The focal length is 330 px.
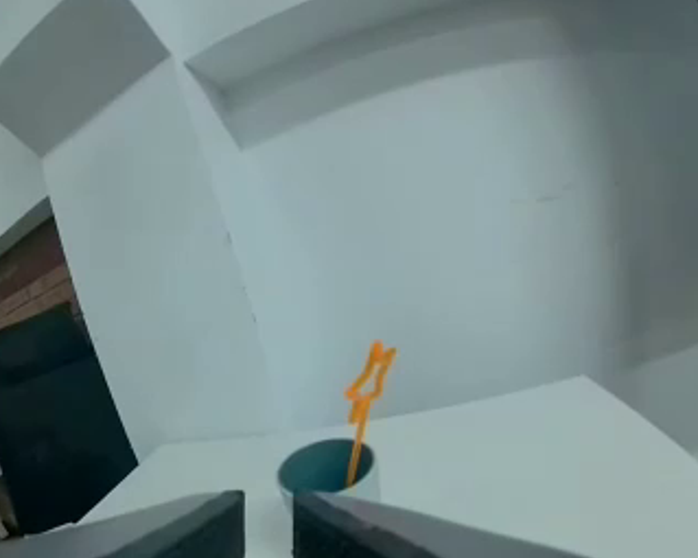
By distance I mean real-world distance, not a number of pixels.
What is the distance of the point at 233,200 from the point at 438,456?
519 mm

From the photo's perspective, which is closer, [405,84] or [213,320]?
[213,320]

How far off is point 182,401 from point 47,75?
70.3 cm

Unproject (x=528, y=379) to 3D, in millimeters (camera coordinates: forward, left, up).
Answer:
(684, -394, -202)

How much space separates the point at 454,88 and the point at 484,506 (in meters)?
0.702

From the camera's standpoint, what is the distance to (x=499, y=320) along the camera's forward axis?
67.8 cm

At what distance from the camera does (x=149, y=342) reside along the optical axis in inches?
21.50

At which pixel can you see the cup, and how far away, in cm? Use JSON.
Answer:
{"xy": [327, 467], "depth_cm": 25.6}

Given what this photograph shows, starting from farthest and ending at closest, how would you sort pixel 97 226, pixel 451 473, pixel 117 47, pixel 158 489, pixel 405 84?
pixel 405 84 → pixel 97 226 → pixel 117 47 → pixel 158 489 → pixel 451 473

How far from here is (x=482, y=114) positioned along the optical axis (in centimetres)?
64.9

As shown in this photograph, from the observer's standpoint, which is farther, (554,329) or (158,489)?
(554,329)

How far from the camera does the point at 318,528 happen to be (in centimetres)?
7.4

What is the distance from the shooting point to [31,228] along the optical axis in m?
0.698

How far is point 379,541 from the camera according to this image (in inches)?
2.48

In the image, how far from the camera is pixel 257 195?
68.9 centimetres

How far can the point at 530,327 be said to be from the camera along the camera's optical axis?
674 mm

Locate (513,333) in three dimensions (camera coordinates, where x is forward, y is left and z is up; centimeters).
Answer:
(67.8, -34.3, -10.4)

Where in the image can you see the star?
[368, 375]

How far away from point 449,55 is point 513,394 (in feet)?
2.102
